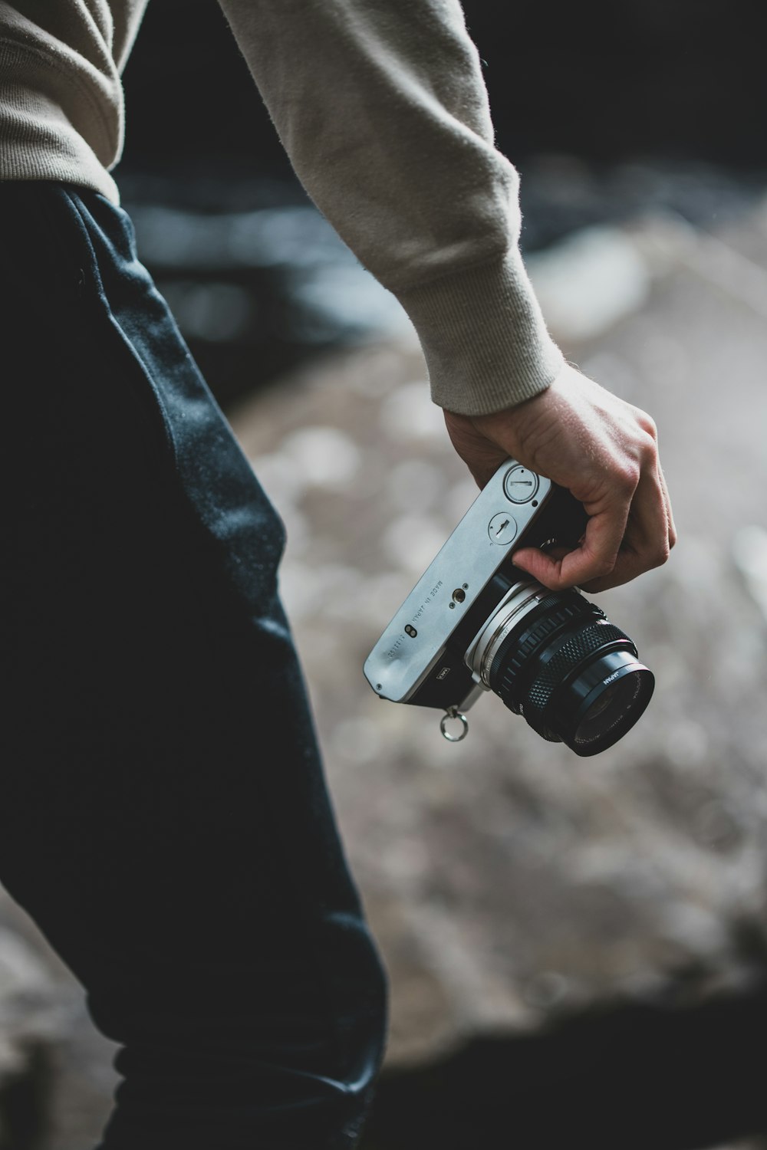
is the camera less than 1 meter away from the vintage film camera
(yes/no)
Yes.
What's the z-distance of point [378, 19] from the camera (metres)? Round it. Leave out the unit.
0.56
How far away from the viewer does the lens barrel sit (metres)? Round it. Leave out the unit.
0.62
Tell me the distance from the camera to the lens aperture ring at pixel [568, 665]. I need it in metres. Round it. Leave out the unit.
0.62
From this vantage point, how far off is the camera top plate (metres)? Round it. Leave out the unit.
0.64
How far is the camera top plate at pixel [454, 581] away from the vintage film camera at pixel [511, 627] (metres)? Round it. Leave out the unit.
0.03
